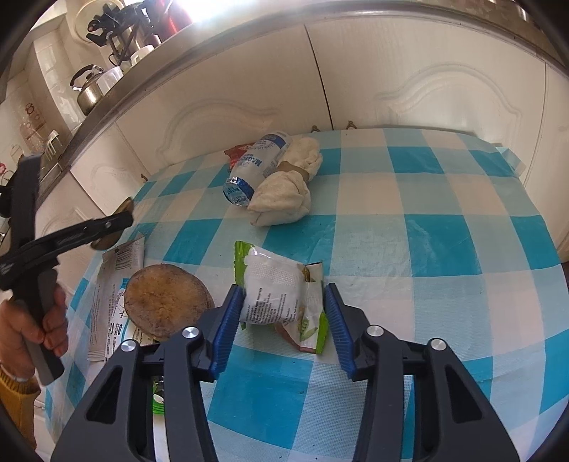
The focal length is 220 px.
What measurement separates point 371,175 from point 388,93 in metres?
0.140

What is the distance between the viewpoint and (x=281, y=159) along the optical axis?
198 mm

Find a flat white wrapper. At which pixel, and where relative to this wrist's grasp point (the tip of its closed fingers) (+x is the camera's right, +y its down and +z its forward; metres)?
(110, 284), offset (-0.191, 0.017, 0.048)

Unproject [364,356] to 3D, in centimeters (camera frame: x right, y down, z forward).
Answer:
(2.8, 4.3, 6.7)

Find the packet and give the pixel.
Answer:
(238, 154)

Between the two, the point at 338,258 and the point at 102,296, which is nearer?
the point at 338,258

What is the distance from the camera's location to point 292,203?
159mm

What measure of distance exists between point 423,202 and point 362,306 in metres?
0.106

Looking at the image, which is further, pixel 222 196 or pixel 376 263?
pixel 222 196

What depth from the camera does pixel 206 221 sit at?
0.220 meters

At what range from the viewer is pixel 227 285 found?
15.9cm

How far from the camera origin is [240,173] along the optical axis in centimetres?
19.3

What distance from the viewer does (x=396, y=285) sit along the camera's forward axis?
0.122 m

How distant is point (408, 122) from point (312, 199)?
7.99 inches

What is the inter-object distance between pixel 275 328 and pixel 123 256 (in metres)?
0.198

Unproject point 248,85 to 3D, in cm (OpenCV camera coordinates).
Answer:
(-5.3, -21.0, 25.1)

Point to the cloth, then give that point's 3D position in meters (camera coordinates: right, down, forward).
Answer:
(427, 249), at (0.099, 0.009, 0.131)

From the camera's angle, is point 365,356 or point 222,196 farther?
point 222,196

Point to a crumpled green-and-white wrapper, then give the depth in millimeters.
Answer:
[281,295], 119 millimeters

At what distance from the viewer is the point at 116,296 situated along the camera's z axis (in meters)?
0.167

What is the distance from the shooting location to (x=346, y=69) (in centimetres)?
21.0
